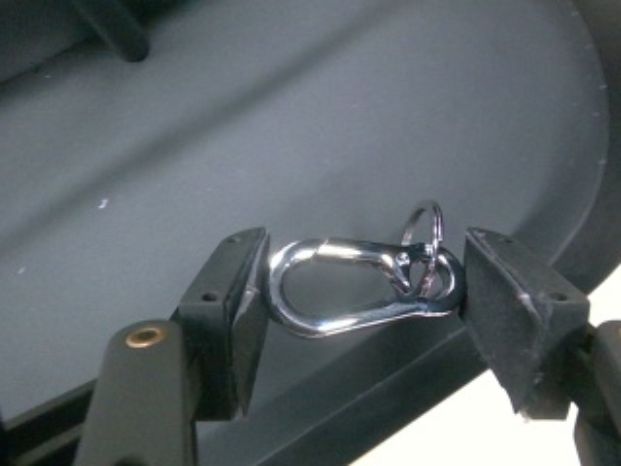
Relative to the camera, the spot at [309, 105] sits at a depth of 14.8 cm.
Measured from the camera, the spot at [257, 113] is 14.6 cm away.
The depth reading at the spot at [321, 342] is 14.5 cm.
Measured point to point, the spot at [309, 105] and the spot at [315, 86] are 0.7 cm apart.
